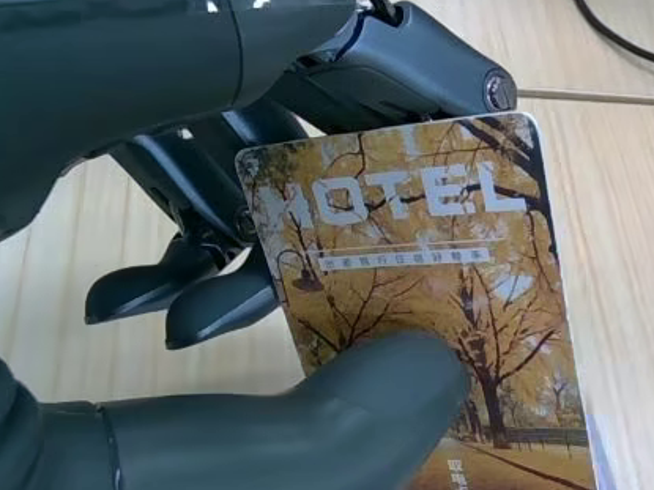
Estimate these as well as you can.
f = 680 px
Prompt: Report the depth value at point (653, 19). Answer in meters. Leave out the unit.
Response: 0.327

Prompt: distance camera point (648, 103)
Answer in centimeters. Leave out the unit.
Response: 30.0

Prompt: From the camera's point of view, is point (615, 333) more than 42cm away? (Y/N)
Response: N

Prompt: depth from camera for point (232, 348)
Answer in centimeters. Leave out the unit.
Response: 21.2

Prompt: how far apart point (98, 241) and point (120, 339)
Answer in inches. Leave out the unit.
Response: 1.4

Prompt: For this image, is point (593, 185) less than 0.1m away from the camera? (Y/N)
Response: N

